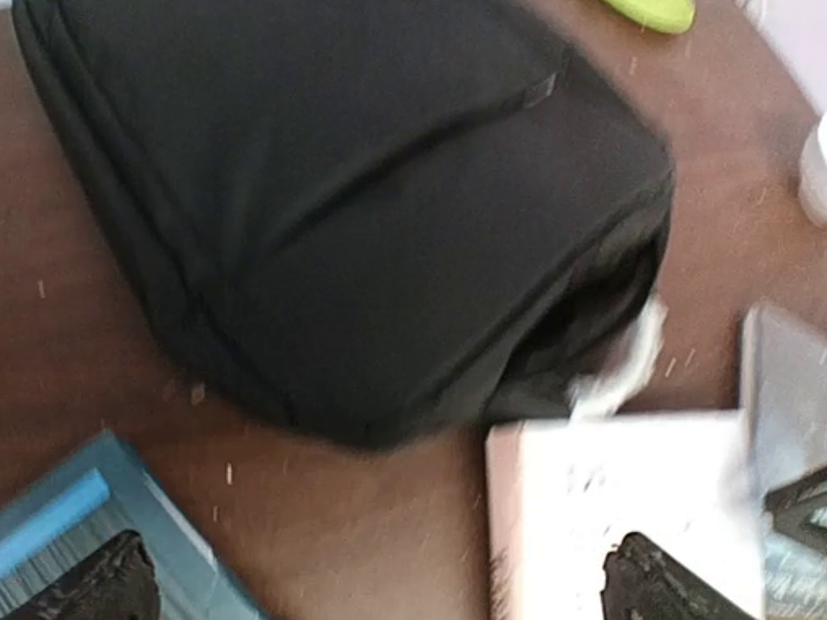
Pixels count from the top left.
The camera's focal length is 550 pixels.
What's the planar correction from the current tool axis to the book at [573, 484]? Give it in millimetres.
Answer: The in-plane displacement from the gripper axis to the book at [573, 484] amounts to 96 millimetres right and 104 millimetres down.
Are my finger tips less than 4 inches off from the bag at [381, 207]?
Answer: nope
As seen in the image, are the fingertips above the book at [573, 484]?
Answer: Nope.
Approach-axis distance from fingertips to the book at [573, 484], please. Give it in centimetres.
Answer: In the pointing direction, the distance still to close between the jaws and the book at [573, 484] is 12.4 centimetres.
